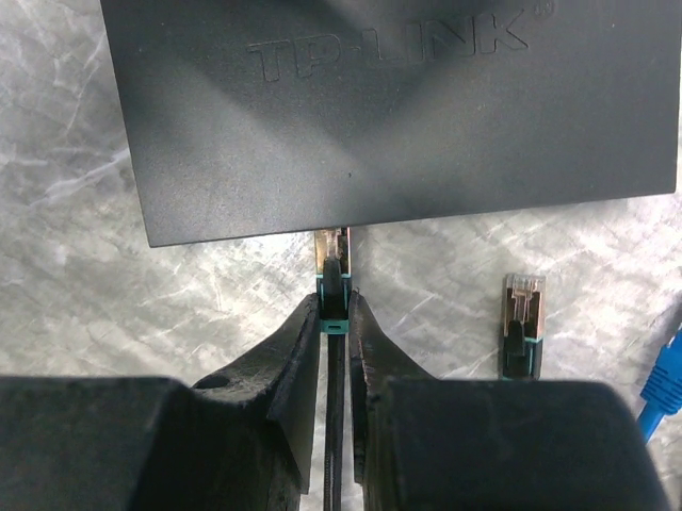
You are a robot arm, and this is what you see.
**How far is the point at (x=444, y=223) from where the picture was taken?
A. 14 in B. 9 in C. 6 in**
C.

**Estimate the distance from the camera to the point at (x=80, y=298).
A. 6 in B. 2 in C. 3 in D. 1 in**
A.

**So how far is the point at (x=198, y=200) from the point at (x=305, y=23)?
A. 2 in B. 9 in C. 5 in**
A.

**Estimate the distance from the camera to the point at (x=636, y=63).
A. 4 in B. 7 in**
A.

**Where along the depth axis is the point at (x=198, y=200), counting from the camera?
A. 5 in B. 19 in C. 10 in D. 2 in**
A.

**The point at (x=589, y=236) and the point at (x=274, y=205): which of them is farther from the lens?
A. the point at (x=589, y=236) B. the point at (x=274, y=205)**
A.

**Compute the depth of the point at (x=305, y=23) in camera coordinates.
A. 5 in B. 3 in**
A.

